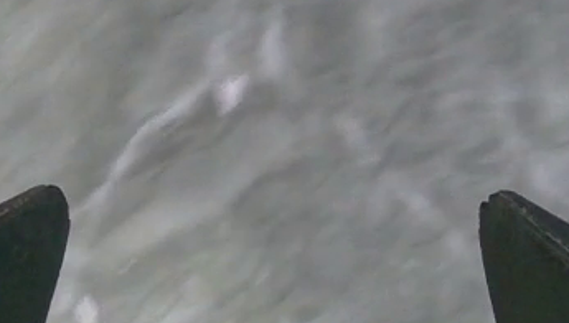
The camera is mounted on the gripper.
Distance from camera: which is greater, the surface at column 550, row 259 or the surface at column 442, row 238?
the surface at column 442, row 238

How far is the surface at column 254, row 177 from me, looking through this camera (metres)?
0.208 m

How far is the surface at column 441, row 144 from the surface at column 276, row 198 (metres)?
0.051 m

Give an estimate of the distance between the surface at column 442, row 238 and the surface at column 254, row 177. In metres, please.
0.058 m

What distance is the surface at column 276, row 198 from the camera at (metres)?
0.208 m

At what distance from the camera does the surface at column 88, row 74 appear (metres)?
0.206 m

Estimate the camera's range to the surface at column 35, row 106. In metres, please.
0.205 m

